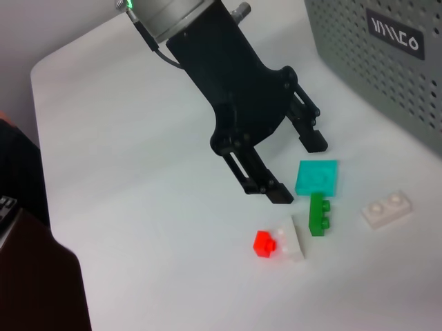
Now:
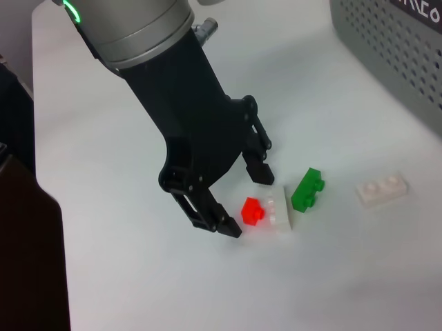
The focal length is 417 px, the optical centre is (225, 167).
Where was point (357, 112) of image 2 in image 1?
[353, 136]
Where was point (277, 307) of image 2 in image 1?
out of view
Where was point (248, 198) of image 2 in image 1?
[258, 232]
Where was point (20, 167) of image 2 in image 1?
[31, 218]
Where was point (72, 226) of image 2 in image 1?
[90, 276]
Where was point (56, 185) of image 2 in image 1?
[71, 237]
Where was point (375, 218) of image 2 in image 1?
[384, 239]
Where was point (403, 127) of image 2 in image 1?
[399, 146]
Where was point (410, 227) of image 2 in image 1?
[418, 243]
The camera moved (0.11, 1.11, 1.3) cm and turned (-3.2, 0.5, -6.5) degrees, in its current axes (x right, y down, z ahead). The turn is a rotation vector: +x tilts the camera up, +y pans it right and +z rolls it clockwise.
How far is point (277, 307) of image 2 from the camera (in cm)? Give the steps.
Match in image 1: out of view, so can't triangulate
Depth ≈ 28.0 cm
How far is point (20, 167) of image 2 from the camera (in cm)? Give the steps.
Match in image 1: (31, 218)
Lens distortion: small
Corrected for the turn = (31, 218) rotated by (3.2, -0.5, 6.5) degrees = (24, 172)
Disparity in y = 172 - 167 = 5 px, too small to triangulate
Depth ≈ 80.3 cm
